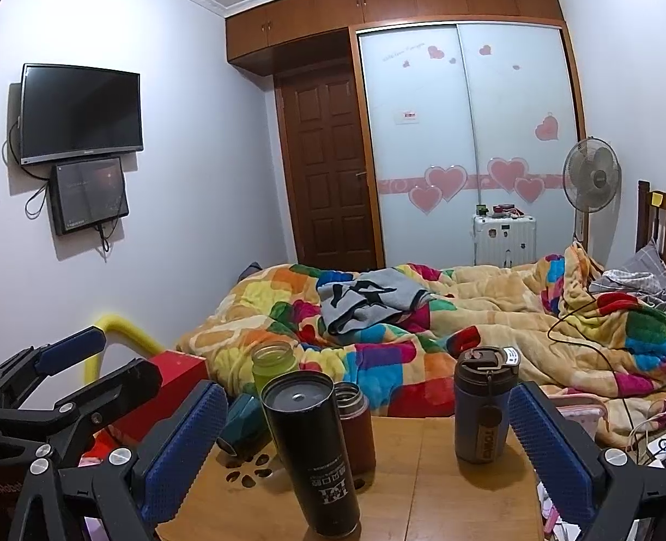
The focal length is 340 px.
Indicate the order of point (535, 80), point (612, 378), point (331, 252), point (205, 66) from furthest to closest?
point (331, 252), point (205, 66), point (535, 80), point (612, 378)

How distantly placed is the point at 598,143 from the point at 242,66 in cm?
274.0

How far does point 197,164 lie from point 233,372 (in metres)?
1.715

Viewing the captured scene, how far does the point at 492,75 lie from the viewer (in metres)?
1.841

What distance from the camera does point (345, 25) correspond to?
1989 mm

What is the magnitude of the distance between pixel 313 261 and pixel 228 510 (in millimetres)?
2996

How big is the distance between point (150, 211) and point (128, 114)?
1.817ft

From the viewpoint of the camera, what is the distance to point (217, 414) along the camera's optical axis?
0.104 meters

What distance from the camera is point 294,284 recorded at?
4.407ft

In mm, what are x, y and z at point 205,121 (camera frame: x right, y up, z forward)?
(-915, 1054, 2106)

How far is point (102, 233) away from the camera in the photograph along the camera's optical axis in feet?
4.296

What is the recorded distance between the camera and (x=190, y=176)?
1.985 m

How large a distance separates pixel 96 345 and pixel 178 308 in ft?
5.940

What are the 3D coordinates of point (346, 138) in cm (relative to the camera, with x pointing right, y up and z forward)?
(10.2, 118.7, 286.0)

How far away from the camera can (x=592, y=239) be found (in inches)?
73.07

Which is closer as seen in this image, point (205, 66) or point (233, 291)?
point (233, 291)

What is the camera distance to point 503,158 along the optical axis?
200.3 centimetres

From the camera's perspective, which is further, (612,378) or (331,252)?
(331,252)

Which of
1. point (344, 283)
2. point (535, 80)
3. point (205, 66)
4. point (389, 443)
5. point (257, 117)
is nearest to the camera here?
point (389, 443)

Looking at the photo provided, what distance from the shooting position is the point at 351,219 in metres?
3.066

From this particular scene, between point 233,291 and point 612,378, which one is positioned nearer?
point 612,378

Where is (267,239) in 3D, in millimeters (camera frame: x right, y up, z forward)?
(-587, 281, 2991)

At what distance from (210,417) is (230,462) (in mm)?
446
